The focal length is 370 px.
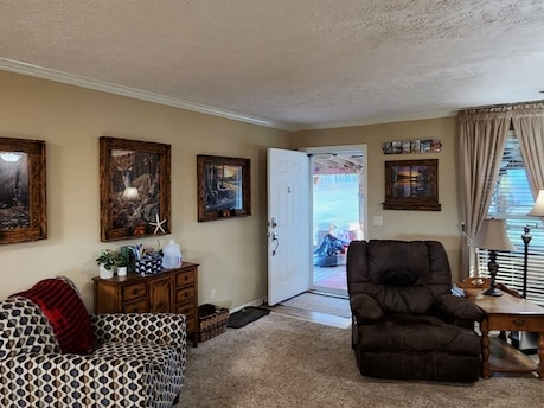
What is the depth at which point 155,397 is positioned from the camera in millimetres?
2288

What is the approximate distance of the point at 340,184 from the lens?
870cm

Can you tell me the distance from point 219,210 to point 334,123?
7.08 ft

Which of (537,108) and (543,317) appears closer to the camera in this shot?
(543,317)

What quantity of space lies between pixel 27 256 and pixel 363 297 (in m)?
2.76

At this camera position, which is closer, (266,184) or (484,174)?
(484,174)

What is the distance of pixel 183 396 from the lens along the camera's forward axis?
2.91 meters

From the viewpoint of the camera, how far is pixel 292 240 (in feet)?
17.7

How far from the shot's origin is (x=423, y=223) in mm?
4851

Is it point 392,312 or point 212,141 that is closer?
point 392,312

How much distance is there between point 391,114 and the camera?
4788mm

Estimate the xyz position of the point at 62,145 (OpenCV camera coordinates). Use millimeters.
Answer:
(-1715, -481, 3006)

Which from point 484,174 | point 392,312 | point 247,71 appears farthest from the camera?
point 484,174

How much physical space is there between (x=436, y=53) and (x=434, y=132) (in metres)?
2.34

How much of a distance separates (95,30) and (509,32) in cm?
241

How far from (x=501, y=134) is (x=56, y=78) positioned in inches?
177

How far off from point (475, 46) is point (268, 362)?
300cm

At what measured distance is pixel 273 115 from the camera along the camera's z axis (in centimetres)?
484

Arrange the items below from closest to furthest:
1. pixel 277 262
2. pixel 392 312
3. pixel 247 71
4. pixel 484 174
pixel 247 71 < pixel 392 312 < pixel 484 174 < pixel 277 262

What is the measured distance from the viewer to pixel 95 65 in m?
2.74

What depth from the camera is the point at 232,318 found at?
458 centimetres

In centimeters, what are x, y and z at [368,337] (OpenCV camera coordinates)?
(77, 107, 306)

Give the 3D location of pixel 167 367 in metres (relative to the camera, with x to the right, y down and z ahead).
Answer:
(-0.70, 1.09, 2.52)
